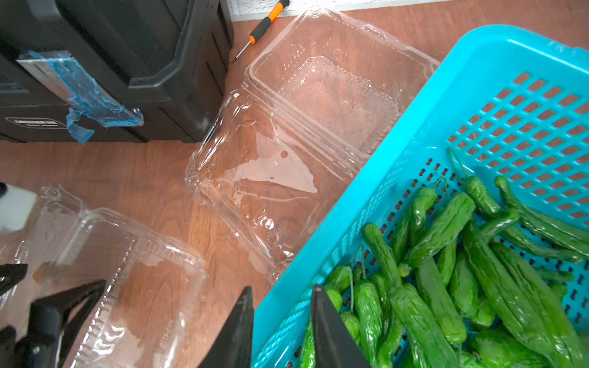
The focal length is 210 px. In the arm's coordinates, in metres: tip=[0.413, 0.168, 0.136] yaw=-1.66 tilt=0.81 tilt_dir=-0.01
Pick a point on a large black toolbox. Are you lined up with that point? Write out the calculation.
Large black toolbox: at (111, 63)
Where the gripper would land if lowered straight down: (291, 295)
Offset right in the picture ≈ -0.126 m
Offset up in the picture ≈ 0.135 m
Picture right, in the arm's axes = (cos(yaw), sin(yaw)) = (cos(-1.66), sin(-1.66)) = (-0.089, -0.996)
Picture up, in the arm's axes = (-sin(yaw), cos(yaw)) = (0.996, -0.089)
Move = offset right × picture right + offset up × picture up = -0.126 × (-0.089, -0.996) + 0.135 × (0.996, -0.089) = (0.146, 0.113) m
Target = tip + move = (0.413, 0.168) + (0.146, 0.113) = (0.559, 0.281) m
Distance to move = √(0.146² + 0.113²) = 0.185 m
Lined up (within 0.02 m)? 0.185 ≥ 0.02, so no
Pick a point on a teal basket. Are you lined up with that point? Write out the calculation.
Teal basket: at (510, 63)
Where the gripper would land if lowered straight down: (291, 295)
Offset right in the picture ≈ 0.163 m
Offset up in the picture ≈ 0.148 m
Picture right, in the arm's axes = (cos(yaw), sin(yaw)) = (cos(-1.66), sin(-1.66)) = (-0.089, -0.996)
Picture up, in the arm's axes = (-sin(yaw), cos(yaw)) = (0.996, -0.089)
Move = offset right × picture right + offset up × picture up = 0.163 × (-0.089, -0.996) + 0.148 × (0.996, -0.089) = (0.133, -0.176) m
Target = tip + move = (0.413, 0.168) + (0.133, -0.176) = (0.546, -0.008) m
Distance to move = √(0.133² + (-0.176)²) = 0.221 m
Lined up (within 0.02 m)? 0.221 ≥ 0.02, so no
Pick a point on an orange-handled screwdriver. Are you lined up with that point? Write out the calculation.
Orange-handled screwdriver: at (264, 25)
Where the gripper would land if lowered straight down: (291, 295)
Offset right in the picture ≈ -0.049 m
Offset up in the picture ≈ 0.330 m
Picture right, in the arm's axes = (cos(yaw), sin(yaw)) = (cos(-1.66), sin(-1.66)) = (-0.089, -0.996)
Picture up, in the arm's axes = (-sin(yaw), cos(yaw)) = (0.996, -0.089)
Move = offset right × picture right + offset up × picture up = -0.049 × (-0.089, -0.996) + 0.330 × (0.996, -0.089) = (0.333, 0.019) m
Target = tip + move = (0.413, 0.168) + (0.333, 0.019) = (0.746, 0.187) m
Distance to move = √(0.333² + 0.019²) = 0.334 m
Lined up (within 0.02 m)? 0.334 ≥ 0.02, so no
